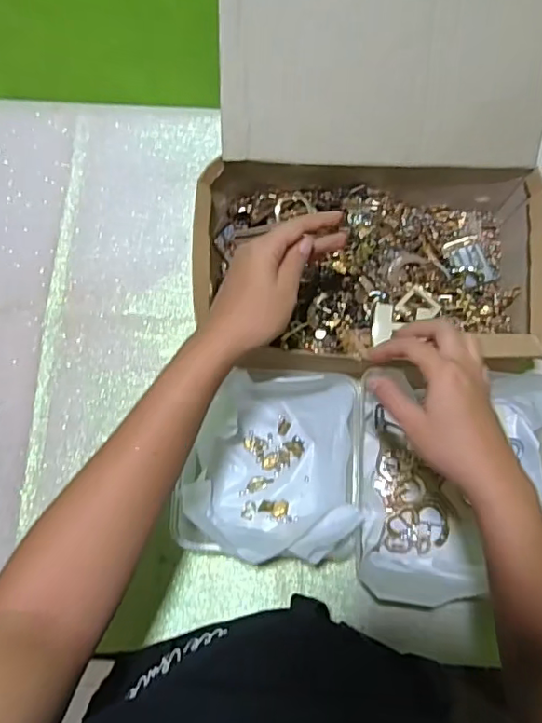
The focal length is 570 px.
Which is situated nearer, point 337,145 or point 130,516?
point 130,516

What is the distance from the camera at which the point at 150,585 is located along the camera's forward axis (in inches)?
21.83

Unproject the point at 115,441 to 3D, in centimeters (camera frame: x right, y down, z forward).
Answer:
(-9.8, 4.9, 37.2)

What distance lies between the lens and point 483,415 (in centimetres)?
38.2

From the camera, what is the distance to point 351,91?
1.749ft

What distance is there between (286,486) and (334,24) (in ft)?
1.465

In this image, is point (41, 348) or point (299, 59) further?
point (41, 348)

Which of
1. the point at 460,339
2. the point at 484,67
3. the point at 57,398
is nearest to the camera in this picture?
the point at 460,339

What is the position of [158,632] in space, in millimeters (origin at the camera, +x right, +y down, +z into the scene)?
(-101, 246, 545)

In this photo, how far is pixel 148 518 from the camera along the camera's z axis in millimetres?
373

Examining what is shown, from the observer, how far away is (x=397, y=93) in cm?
53.1

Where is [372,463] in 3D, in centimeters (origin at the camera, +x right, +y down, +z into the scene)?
(10.1, 9.8, 56.0)

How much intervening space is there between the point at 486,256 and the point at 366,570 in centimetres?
36.5

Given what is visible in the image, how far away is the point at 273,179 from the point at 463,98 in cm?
20.3

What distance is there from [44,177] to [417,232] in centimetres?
44.6

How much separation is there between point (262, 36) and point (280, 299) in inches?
11.07

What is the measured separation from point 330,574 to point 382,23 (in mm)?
525

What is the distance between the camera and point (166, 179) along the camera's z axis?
0.661 m

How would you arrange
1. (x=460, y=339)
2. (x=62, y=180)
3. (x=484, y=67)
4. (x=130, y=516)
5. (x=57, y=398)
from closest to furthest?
(x=130, y=516)
(x=460, y=339)
(x=484, y=67)
(x=57, y=398)
(x=62, y=180)

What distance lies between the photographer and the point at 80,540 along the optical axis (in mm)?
342

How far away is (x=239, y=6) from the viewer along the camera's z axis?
49.6cm

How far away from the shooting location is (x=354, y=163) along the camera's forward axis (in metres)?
0.560
